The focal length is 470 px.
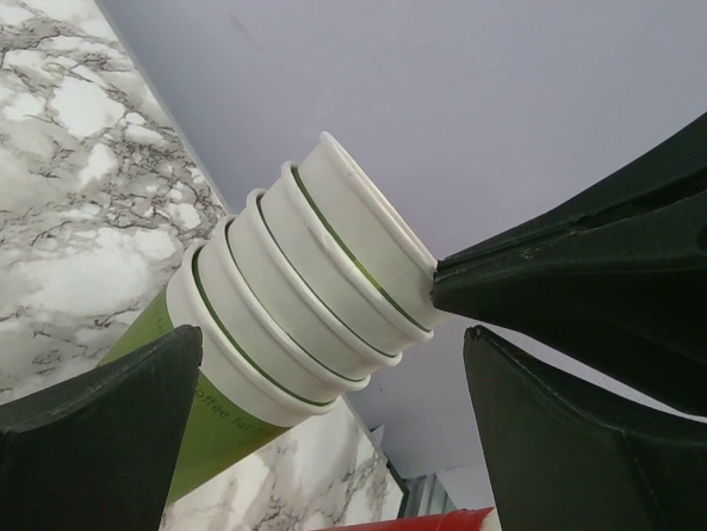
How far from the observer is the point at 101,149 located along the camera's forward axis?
0.316m

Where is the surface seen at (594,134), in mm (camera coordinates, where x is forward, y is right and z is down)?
(350, 180, -98)

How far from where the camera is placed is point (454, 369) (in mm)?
459

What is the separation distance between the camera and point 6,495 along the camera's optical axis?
6.4 cm

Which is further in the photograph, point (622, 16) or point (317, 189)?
point (622, 16)

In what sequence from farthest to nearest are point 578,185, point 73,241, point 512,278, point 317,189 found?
point 578,185
point 73,241
point 317,189
point 512,278

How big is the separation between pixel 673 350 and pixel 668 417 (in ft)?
0.148

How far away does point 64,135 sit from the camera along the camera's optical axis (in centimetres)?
29.6

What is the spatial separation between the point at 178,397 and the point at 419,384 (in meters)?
0.379

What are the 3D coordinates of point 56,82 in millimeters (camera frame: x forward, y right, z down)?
(306, -195, -120)

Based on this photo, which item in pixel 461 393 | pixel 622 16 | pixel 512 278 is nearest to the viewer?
pixel 512 278

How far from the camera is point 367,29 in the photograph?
1.207ft

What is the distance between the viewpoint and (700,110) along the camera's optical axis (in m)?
0.325

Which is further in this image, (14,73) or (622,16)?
(622,16)

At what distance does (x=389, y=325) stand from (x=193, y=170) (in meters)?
0.293

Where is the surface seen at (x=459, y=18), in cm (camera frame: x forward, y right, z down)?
(34.7, 7.8, -18.2)

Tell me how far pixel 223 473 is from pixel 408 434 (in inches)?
10.25

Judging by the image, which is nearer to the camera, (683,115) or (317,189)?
(317,189)

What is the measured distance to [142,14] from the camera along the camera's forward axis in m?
0.404

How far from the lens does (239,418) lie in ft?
0.539

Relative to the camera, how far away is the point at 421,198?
15.99 inches

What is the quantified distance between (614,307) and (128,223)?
0.965 feet

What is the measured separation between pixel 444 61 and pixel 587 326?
0.290m
